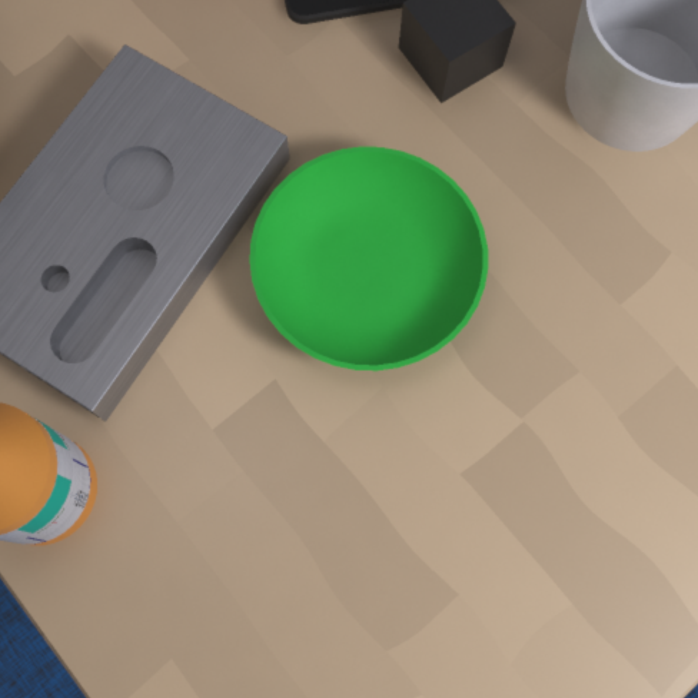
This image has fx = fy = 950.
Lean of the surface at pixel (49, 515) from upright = 0°
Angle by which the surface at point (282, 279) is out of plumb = 52°
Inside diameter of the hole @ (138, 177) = 4 cm
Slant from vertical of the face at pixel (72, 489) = 0°
